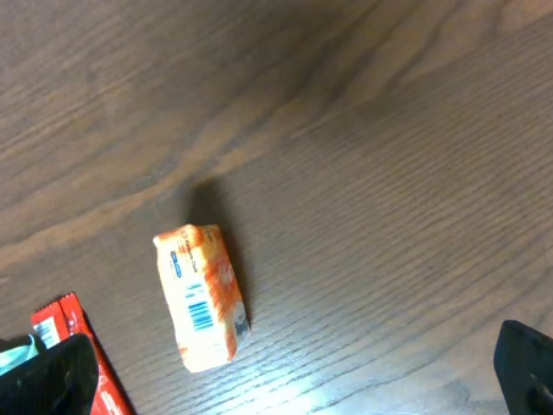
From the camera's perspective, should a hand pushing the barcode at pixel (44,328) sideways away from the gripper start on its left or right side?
right

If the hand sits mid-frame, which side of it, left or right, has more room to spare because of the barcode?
right

